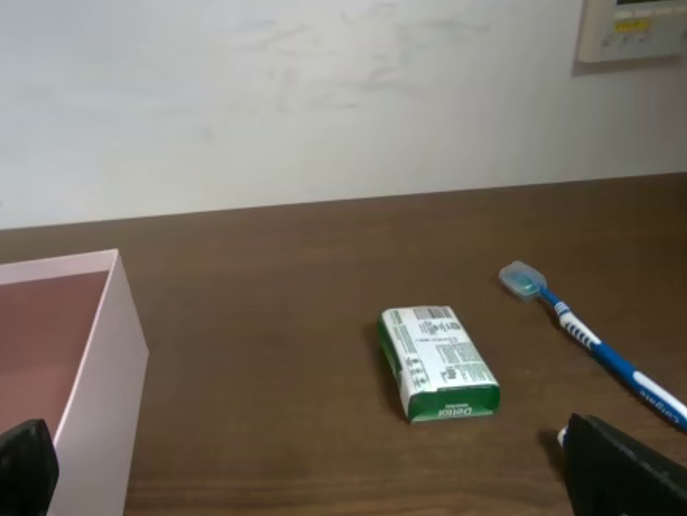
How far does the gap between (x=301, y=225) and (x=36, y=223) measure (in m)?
0.34

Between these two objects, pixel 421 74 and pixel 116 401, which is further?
pixel 421 74

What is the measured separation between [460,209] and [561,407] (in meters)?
0.31

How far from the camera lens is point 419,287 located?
454 mm

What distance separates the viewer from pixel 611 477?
8.3cm

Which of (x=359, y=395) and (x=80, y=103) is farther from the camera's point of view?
(x=80, y=103)

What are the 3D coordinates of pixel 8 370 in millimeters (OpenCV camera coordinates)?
(-252, 85, 356)

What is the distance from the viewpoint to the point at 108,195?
0.59 m

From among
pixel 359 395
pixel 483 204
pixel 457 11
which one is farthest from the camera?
pixel 483 204

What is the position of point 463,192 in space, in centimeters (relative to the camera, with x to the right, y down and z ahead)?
(14.7, -8.1, 64.3)

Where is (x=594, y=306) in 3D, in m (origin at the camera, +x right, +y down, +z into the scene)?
(0.200, 0.039, 0.425)

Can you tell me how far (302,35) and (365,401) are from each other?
1.301 ft

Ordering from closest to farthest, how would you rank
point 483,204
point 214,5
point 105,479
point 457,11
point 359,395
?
1. point 105,479
2. point 359,395
3. point 214,5
4. point 457,11
5. point 483,204

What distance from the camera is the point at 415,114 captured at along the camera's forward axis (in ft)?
1.96

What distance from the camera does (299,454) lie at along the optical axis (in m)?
0.30

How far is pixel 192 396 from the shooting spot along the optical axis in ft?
1.12

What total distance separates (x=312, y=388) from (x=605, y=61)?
20.07 inches

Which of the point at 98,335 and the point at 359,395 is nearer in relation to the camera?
the point at 98,335

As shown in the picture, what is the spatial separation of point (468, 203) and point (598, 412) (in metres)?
0.33

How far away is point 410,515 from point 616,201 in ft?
1.57

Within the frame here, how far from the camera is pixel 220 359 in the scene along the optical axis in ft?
1.23

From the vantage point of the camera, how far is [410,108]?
59.5 cm

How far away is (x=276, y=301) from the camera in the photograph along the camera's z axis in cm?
44.0
